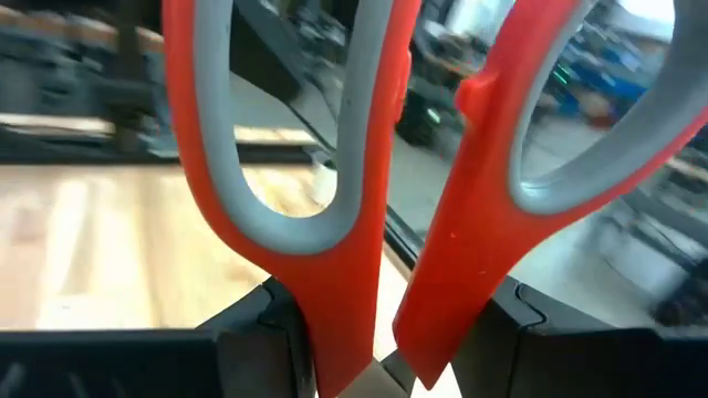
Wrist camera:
Distance from the end of the fingers to the red-handled scissors at [502, 210], please. Reply in plain English. The distance from the fingertips to the red-handled scissors at [502, 210] is 5.1 cm.
